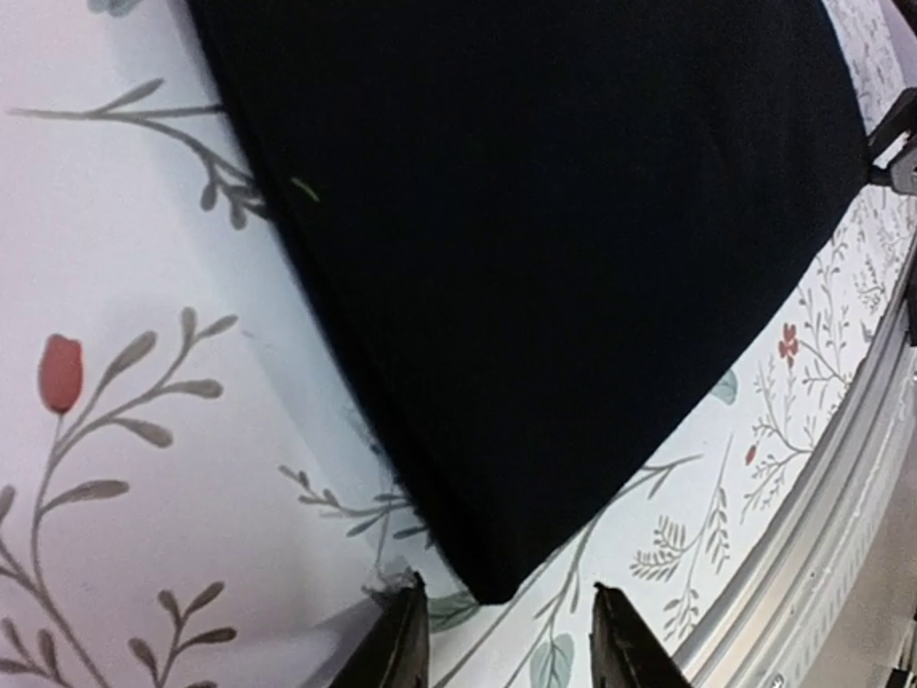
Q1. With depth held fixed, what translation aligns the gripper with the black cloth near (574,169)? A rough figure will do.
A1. 14 mm right, then 70 mm up

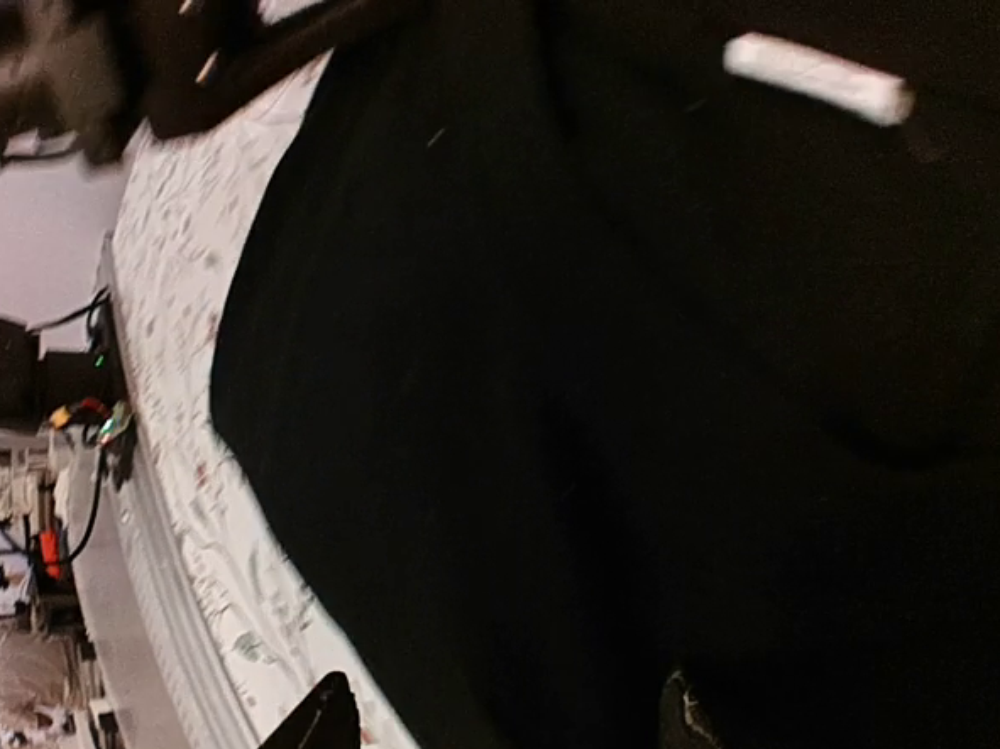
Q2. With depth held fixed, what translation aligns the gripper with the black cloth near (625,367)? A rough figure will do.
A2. 22 mm right, then 48 mm up

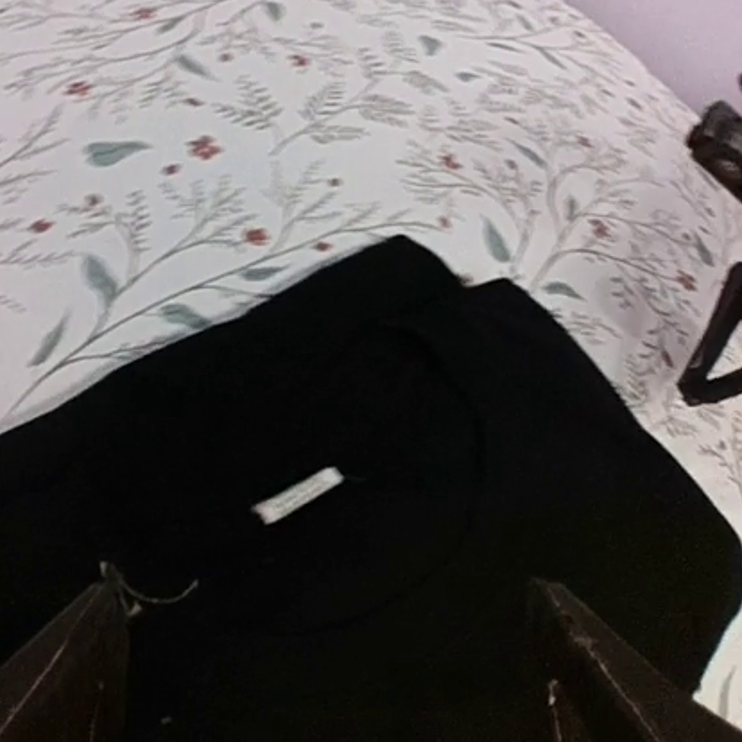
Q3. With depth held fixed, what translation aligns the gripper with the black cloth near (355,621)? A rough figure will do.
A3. 10 mm right, then 86 mm down

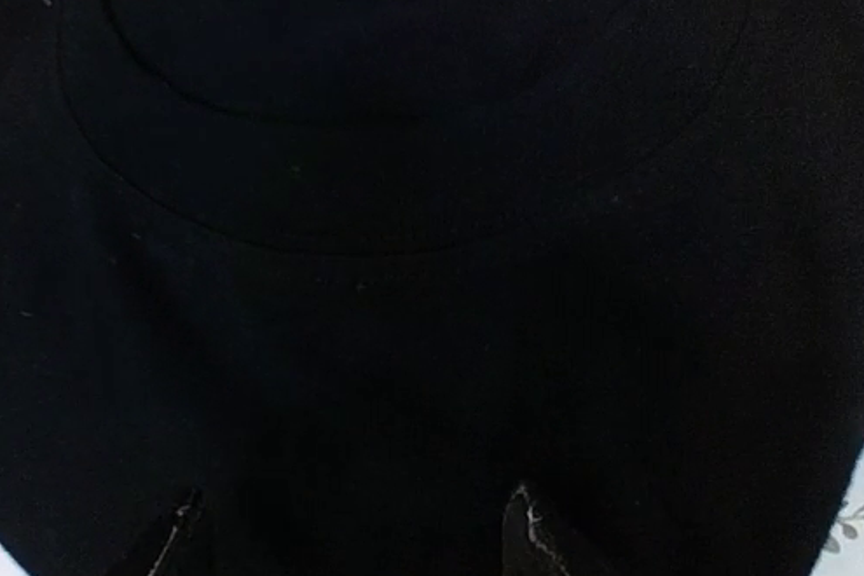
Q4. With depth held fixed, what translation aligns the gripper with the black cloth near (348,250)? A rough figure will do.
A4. 1 mm left, then 34 mm up

